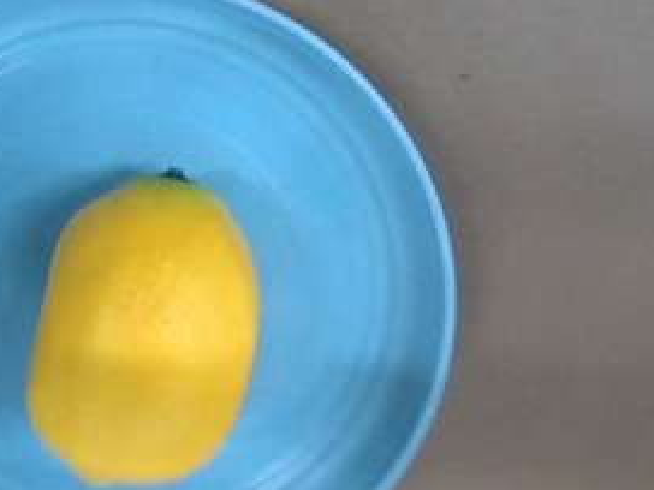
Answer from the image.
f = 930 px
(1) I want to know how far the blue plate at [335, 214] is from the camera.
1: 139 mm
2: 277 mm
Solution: 2: 277 mm
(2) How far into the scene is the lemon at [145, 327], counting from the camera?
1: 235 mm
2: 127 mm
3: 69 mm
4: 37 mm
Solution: 1: 235 mm
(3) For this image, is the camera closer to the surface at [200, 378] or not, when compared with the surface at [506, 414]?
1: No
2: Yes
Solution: 2: Yes
